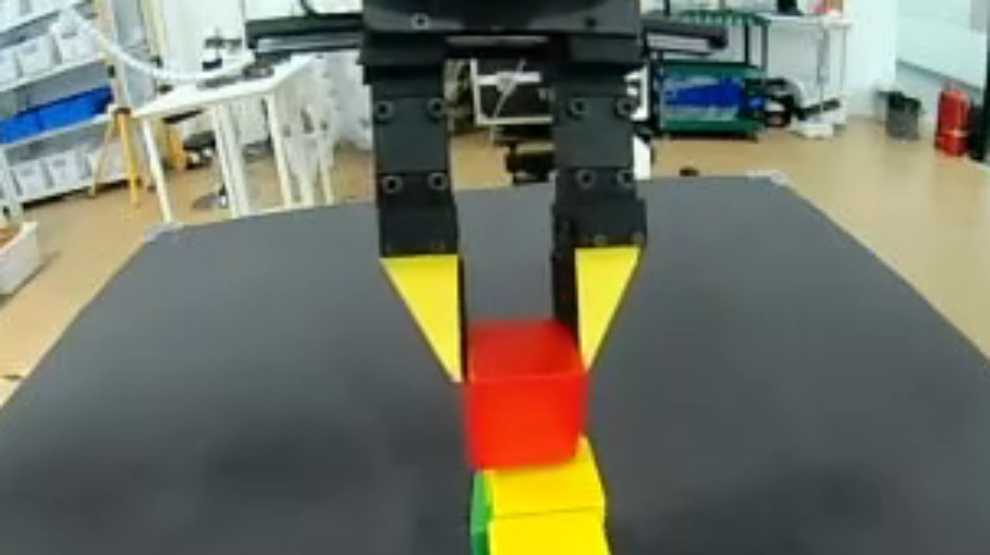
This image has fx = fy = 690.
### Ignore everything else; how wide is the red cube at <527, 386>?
around 3.3 centimeters

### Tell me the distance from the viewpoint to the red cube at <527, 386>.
around 18.0 centimeters

